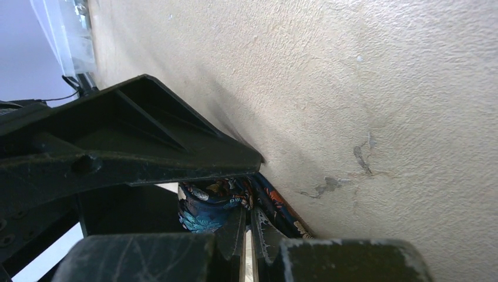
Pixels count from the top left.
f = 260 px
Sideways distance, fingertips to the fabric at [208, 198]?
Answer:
left 22 millimetres
